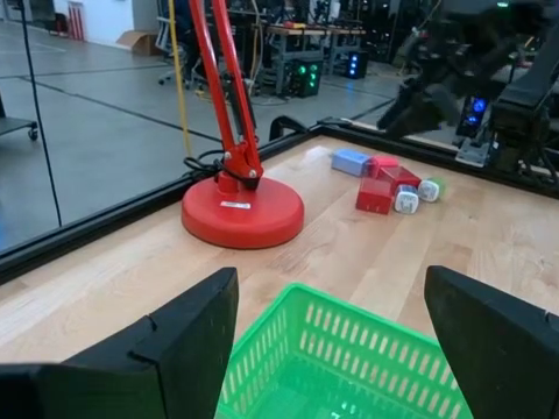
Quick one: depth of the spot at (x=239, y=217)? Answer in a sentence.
The camera depth at the spot at (x=239, y=217) is 0.41 m.

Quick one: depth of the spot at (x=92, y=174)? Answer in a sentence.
The camera depth at the spot at (x=92, y=174) is 2.43 m.

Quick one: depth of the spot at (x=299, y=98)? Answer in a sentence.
The camera depth at the spot at (x=299, y=98) is 4.98 m.

